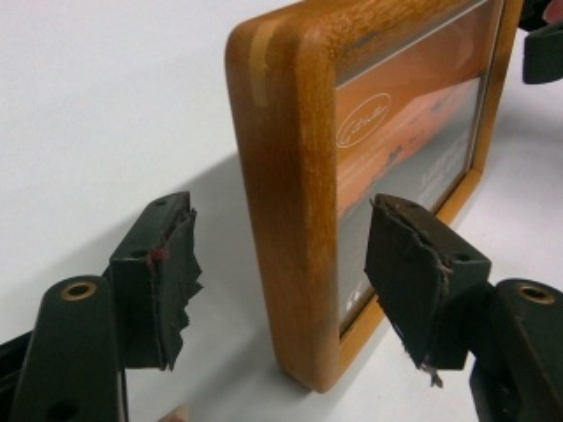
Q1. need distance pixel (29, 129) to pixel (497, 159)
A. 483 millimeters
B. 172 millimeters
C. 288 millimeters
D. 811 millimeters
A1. C.

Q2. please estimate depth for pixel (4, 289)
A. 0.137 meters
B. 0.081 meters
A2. A.

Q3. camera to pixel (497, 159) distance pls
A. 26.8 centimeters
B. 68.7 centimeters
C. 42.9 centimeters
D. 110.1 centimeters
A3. A.

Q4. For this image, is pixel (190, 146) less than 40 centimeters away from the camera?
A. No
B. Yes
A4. B.

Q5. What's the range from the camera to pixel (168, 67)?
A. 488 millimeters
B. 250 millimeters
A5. B.

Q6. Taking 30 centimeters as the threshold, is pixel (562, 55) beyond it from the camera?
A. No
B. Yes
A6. A.

